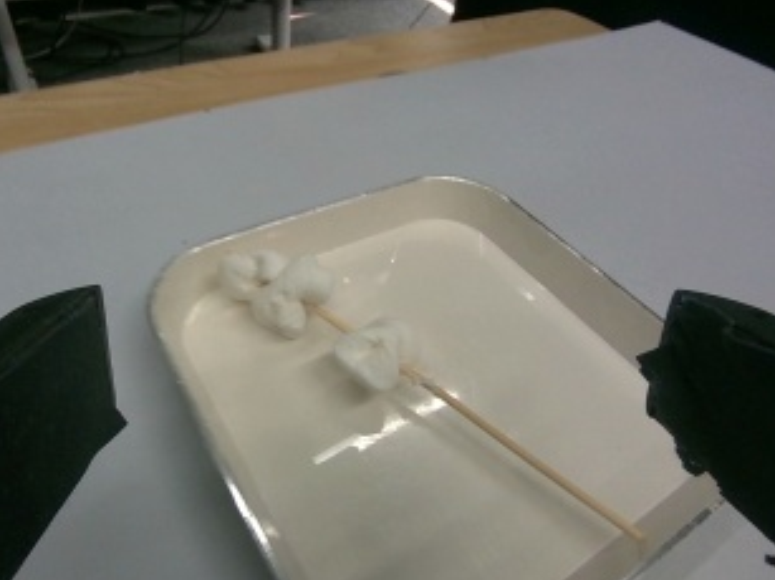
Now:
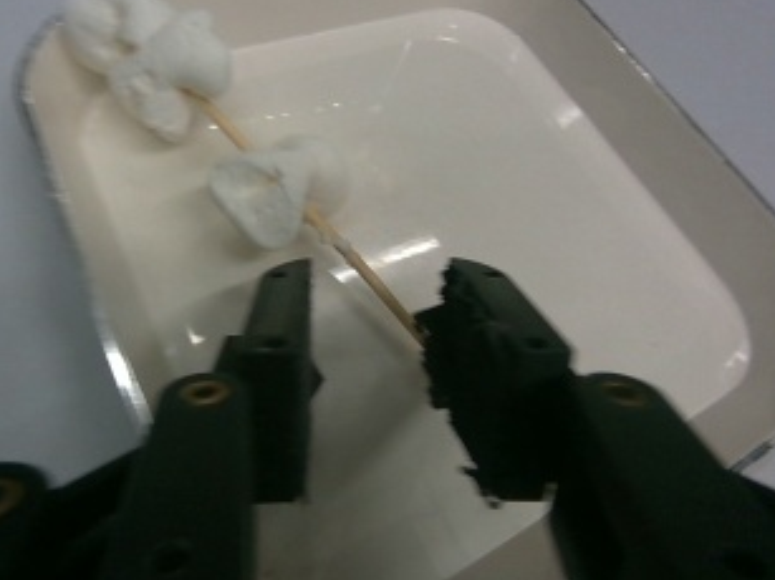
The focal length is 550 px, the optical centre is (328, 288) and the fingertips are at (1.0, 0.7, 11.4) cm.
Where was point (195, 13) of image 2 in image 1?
[305, 257]
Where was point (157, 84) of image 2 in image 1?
[288, 299]
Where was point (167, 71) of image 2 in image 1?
[297, 291]
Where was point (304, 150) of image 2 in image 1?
[390, 325]
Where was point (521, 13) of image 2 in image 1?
[479, 218]
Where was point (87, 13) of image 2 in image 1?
[237, 265]
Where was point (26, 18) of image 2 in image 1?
[148, 264]
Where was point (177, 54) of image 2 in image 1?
[302, 281]
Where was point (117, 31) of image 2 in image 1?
[256, 273]
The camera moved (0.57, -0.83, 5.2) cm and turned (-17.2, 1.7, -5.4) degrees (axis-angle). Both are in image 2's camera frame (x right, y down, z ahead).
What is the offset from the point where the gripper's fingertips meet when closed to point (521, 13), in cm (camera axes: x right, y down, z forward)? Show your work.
Same point in image 1: (479, 218)
Lens distortion: too large to triangulate
Estimated depth ~ 17.1 cm
Right of the camera = (x - centre x) * depth / focal length = (521 - 328) * 17.1 / 550 = 6.0 cm
Down from the camera = (y - centre y) * depth / focal length = (13 - 288) * 17.1 / 550 = -8.6 cm
From the fingertips = (right, down, depth) - fingertips = (6.0, -8.6, 17.1) - (1.0, 0.7, 11.4) = (5.0, -9.3, 5.7) cm
Between the fingers? no
